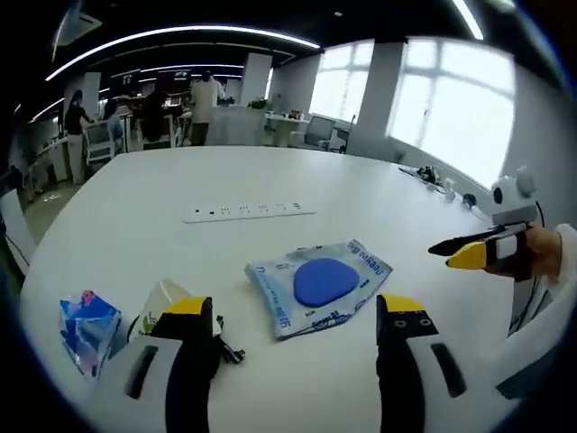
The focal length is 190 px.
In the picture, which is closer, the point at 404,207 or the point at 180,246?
the point at 180,246

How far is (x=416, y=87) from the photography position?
1746mm

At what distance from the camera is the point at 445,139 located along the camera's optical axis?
159.6 centimetres

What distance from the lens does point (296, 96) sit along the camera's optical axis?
447.9 cm

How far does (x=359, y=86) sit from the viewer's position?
265.3 cm

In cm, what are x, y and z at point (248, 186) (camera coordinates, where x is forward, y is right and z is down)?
(50.0, -12.5, -7.5)

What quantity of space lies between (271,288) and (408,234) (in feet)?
1.299

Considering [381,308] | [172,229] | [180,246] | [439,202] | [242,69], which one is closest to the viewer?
[381,308]

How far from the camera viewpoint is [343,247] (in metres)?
0.330

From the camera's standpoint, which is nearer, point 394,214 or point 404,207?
point 394,214

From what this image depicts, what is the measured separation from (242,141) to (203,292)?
1.432 meters

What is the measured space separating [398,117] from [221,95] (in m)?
2.499

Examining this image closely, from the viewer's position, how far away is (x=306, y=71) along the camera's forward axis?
3.916 m

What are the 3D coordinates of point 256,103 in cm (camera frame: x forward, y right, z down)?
(307.1, -71.4, -206.1)

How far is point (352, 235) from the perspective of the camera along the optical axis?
0.389m

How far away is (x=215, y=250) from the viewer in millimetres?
284

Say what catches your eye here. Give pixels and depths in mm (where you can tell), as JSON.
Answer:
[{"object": "white table", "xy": [162, 194], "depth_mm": 387}, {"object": "clear pouch", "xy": [318, 285]}, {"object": "blue packet", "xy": [87, 325]}, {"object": "long white strip", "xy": [248, 213], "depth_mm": 389}, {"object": "cup", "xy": [162, 302], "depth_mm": 110}]

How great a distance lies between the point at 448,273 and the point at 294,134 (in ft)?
9.757
